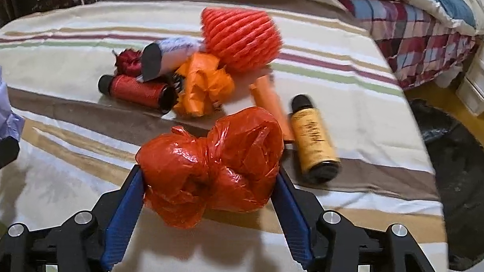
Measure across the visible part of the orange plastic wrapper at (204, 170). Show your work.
Physical span: about 6.5 cm
Endpoints: (146, 186), (282, 151)
Apparent span = sqrt((282 - 146)^2 + (186 - 151)^2) = 140 px
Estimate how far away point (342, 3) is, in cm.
43.9
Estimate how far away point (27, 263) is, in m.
0.05
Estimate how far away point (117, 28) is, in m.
0.32
